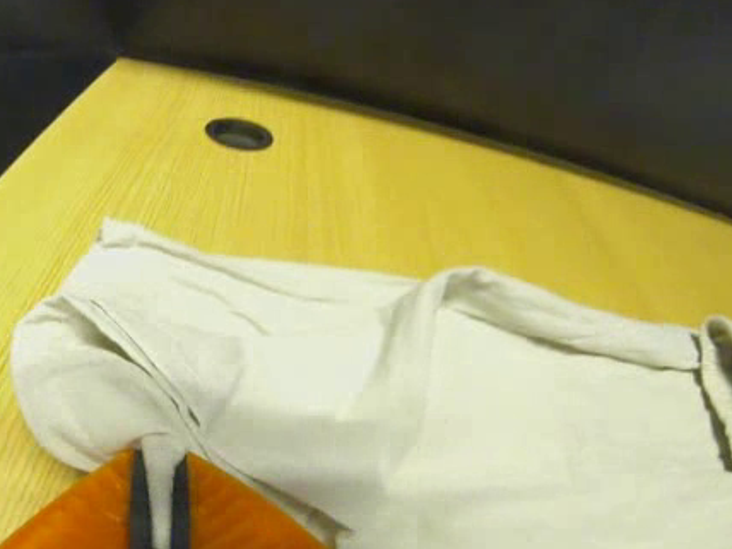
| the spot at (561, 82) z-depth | 20 inches. |
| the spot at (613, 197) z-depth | 22 inches. |
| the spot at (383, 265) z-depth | 13 inches. |
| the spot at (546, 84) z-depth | 20 inches. |
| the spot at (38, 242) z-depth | 10 inches. |
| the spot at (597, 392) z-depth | 11 inches. |
